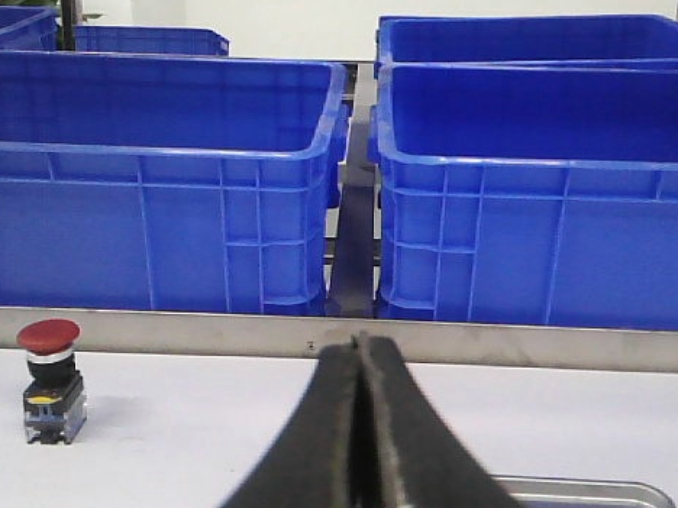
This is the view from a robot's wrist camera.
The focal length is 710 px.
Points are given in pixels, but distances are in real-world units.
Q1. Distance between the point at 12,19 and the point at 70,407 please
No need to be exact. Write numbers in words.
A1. thirty-four inches

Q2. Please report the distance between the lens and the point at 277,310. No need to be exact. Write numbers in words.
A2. twenty-four inches

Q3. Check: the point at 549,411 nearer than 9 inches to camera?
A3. no

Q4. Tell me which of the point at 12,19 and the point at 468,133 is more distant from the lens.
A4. the point at 12,19

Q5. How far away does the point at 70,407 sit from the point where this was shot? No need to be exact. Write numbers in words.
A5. nineteen inches

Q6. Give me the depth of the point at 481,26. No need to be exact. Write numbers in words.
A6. forty-two inches

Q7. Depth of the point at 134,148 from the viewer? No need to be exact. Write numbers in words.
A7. twenty-two inches

